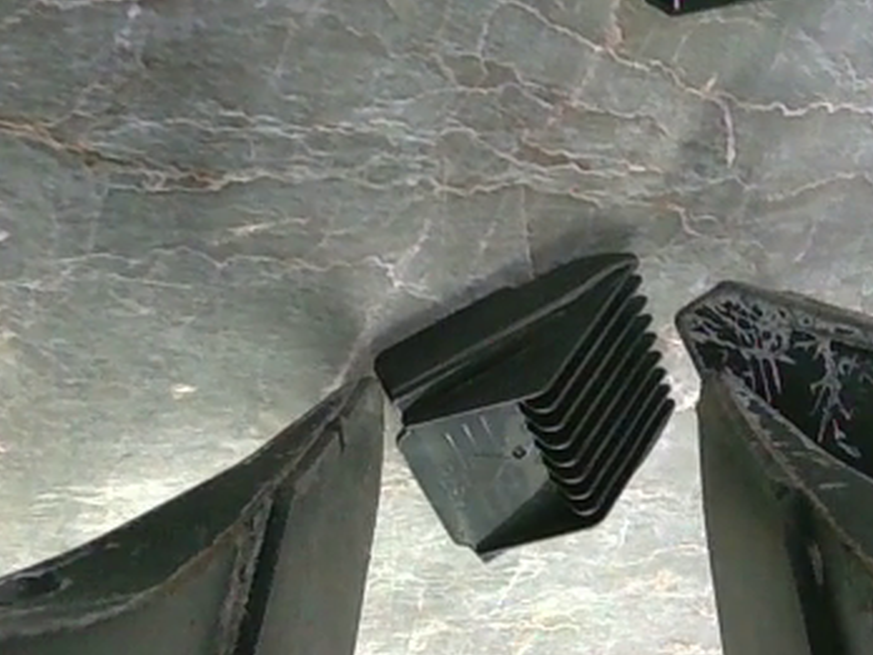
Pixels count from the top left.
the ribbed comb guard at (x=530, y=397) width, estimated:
4.6 cm
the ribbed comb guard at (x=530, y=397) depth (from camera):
14.8 cm
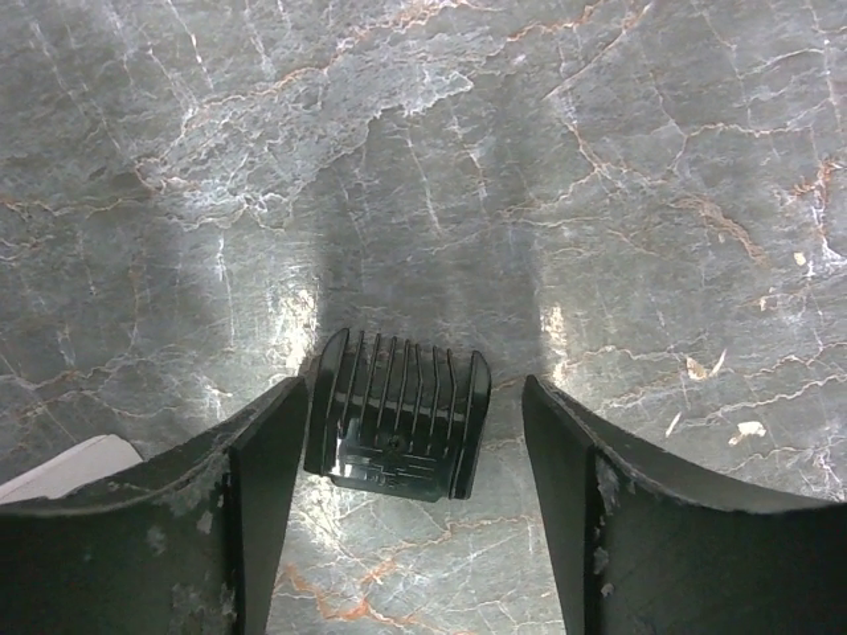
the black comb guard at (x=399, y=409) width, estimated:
4.9 cm
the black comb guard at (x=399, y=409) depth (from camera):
14.0 cm
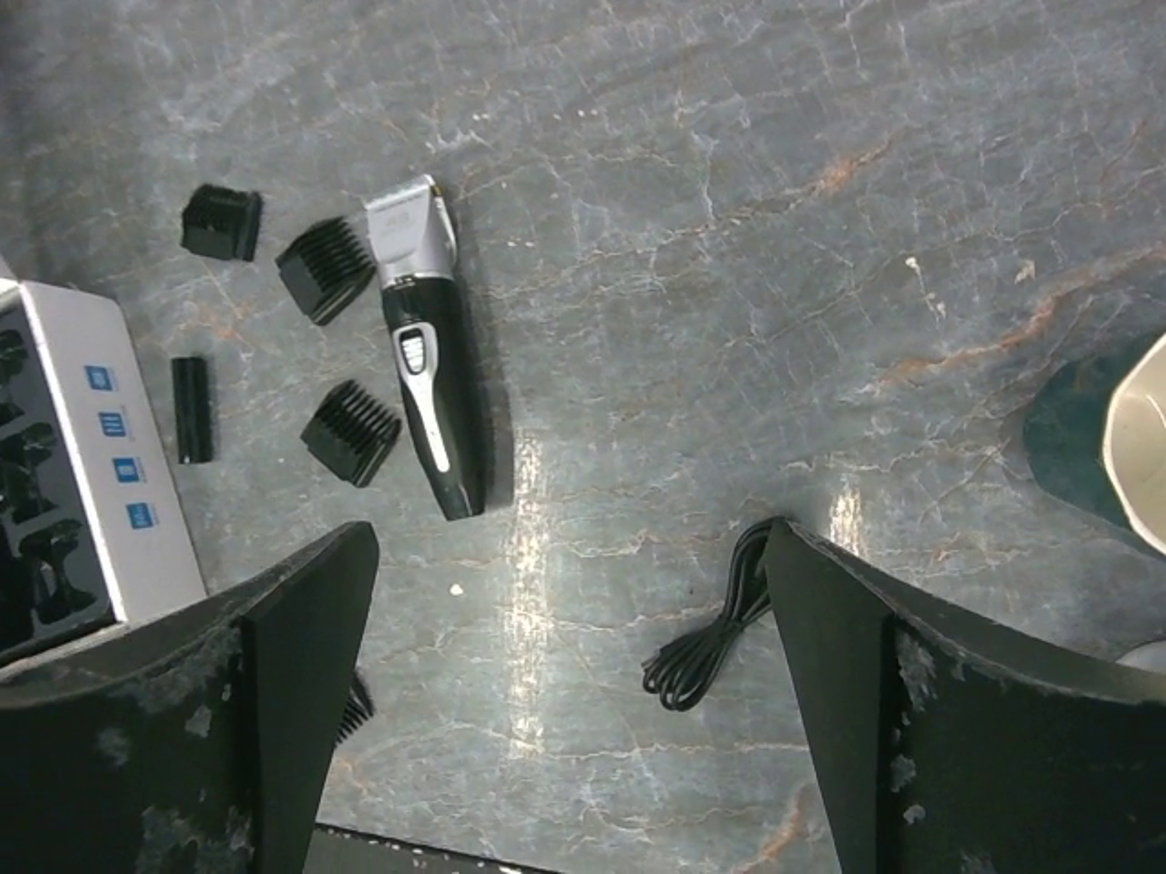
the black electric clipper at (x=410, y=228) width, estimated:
3.8 cm
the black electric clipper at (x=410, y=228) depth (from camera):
36.8 cm
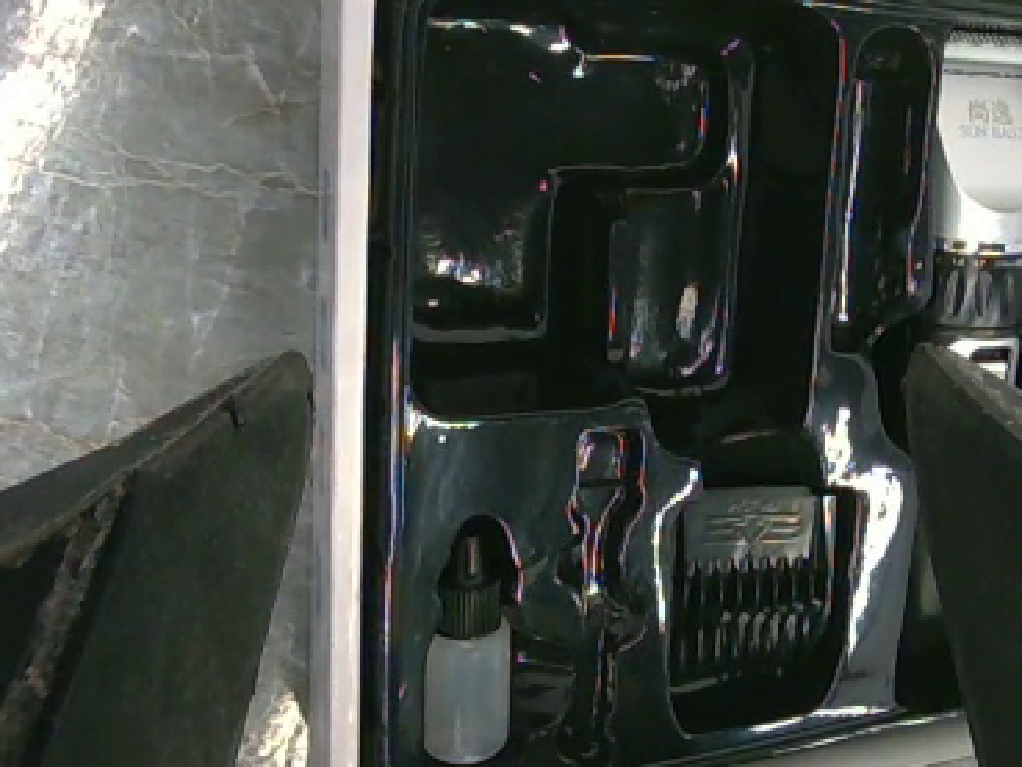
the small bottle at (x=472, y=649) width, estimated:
1.8 cm
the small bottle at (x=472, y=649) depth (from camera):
24.5 cm
